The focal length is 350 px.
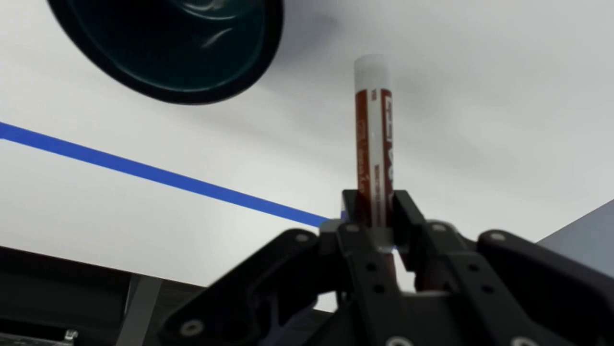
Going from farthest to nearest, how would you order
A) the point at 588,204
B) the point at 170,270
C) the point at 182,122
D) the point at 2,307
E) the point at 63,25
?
the point at 2,307 > the point at 170,270 > the point at 588,204 > the point at 182,122 > the point at 63,25

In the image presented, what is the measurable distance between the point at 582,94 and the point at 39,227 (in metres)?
0.615

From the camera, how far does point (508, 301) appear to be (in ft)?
0.274

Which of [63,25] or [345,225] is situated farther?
[63,25]

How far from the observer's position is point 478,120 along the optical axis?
311 millimetres

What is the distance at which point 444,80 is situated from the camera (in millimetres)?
281

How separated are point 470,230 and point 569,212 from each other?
0.108m

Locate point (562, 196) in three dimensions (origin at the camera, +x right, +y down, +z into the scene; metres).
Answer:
(0.277, 0.024, 0.385)

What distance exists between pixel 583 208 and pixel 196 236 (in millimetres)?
468

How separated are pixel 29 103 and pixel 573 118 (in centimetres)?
47.6

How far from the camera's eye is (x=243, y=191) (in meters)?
0.395

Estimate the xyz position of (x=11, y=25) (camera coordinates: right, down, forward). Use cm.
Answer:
(-21.7, -10.9, 25.7)

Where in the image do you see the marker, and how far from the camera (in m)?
[373,140], 0.165 m

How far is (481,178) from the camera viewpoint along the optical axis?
367mm

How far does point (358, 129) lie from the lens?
0.563ft

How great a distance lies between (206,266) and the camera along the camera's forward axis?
532mm

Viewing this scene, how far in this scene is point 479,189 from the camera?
380mm

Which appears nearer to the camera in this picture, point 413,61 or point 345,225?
point 345,225
